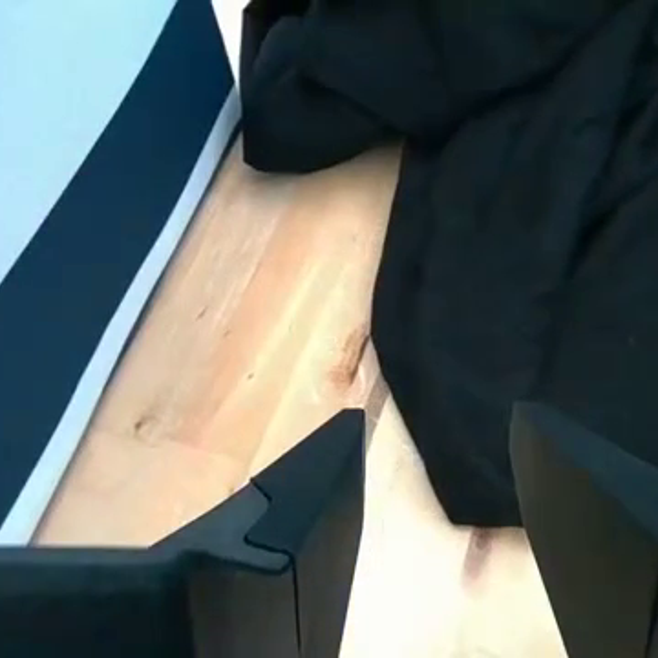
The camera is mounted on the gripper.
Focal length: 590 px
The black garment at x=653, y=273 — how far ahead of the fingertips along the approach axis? 13.7 cm
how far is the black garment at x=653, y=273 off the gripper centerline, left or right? right: 9.7 cm
